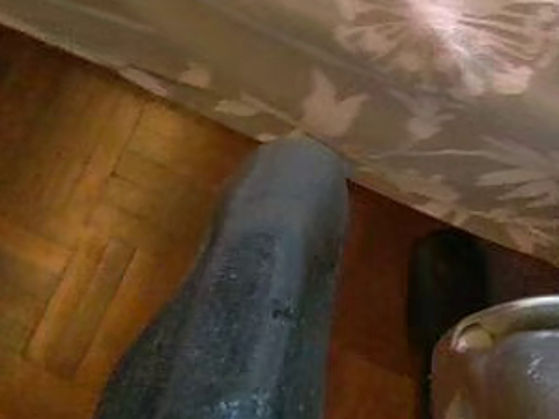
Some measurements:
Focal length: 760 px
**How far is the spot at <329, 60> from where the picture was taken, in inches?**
11.1 in.

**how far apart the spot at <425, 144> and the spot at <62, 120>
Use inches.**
20.2 in.

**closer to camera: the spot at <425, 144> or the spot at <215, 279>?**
The spot at <215, 279>.

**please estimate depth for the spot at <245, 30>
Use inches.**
11.3 in.

